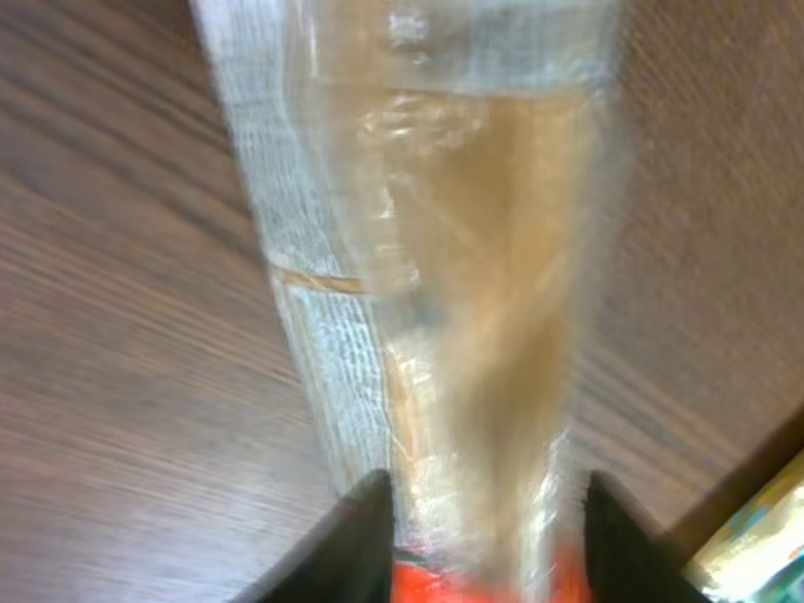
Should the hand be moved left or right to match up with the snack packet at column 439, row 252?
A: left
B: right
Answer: A
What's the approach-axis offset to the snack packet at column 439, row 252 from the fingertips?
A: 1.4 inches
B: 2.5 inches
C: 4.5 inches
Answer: B
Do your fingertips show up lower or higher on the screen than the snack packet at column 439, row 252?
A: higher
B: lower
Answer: B
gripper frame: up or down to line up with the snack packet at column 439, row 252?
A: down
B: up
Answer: B
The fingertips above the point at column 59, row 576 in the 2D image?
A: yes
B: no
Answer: A
